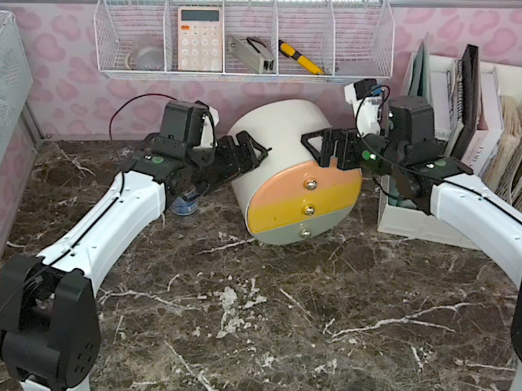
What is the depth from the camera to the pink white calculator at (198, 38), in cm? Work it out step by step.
Real size ≈ 12.7 cm
Edges: (198, 6), (198, 71)
Size in the image = 71 - 6 = 65 px
Focal length ≈ 490 px
Depth = focal length · real size / size in the image = 490 · 12.7 / 65 = 95.7 cm
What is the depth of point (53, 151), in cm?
121.1
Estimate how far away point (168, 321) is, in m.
0.926
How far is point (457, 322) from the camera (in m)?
0.922
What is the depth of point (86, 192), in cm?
113.1
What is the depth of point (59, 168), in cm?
117.5
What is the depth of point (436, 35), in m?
1.070
